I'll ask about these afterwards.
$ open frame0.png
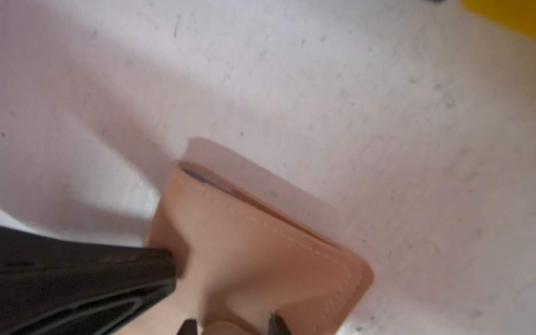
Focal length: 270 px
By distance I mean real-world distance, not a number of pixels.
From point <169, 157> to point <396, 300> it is 0.099 metres.
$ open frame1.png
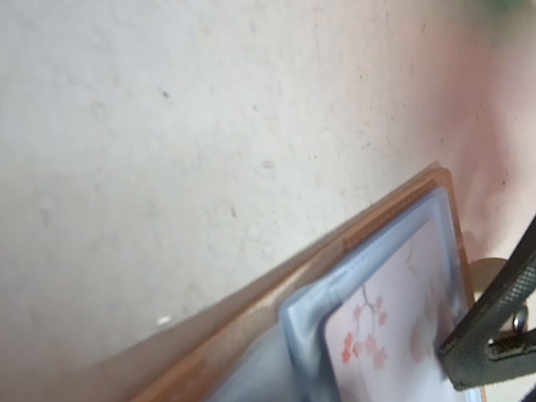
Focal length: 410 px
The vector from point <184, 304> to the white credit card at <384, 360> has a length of 0.063 metres.
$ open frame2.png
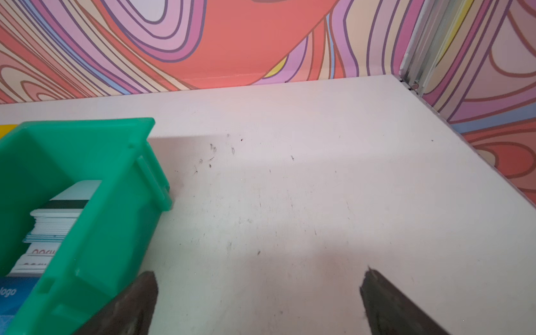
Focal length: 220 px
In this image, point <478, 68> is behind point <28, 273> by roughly 0.146 metres.
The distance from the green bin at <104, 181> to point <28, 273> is 0.097 metres.
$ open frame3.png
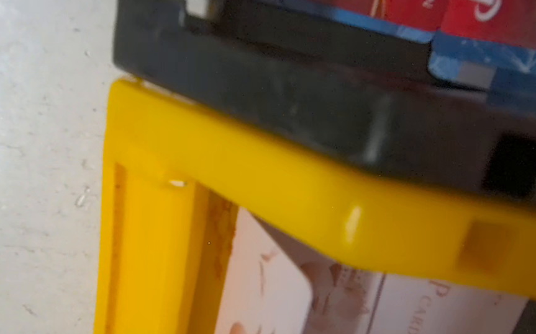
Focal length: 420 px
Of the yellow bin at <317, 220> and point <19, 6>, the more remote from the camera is point <19, 6>.
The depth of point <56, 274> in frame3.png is 0.132 metres.
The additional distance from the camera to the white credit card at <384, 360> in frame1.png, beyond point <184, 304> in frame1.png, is 0.035 metres.
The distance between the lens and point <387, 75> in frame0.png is 0.087 metres.
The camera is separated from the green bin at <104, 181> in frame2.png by 0.138 metres.
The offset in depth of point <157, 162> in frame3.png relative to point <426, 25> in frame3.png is -0.041 metres.
